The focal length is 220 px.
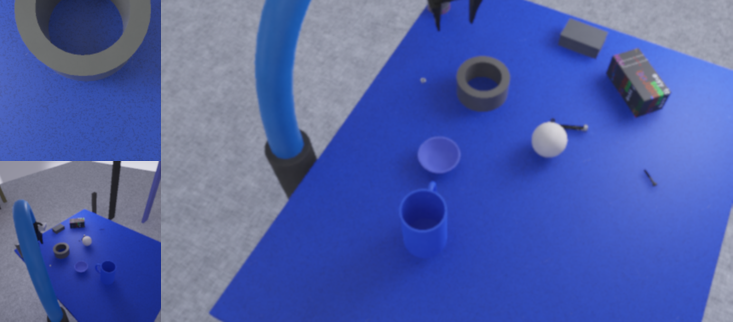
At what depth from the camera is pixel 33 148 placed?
21.9 centimetres

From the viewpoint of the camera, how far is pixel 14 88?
0.226 m

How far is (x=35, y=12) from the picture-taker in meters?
0.182

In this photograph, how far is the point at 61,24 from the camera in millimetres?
229

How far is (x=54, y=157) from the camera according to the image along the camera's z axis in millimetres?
217

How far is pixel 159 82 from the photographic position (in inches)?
8.49

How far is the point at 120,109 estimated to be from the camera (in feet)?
0.709

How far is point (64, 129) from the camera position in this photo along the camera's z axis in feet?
0.717
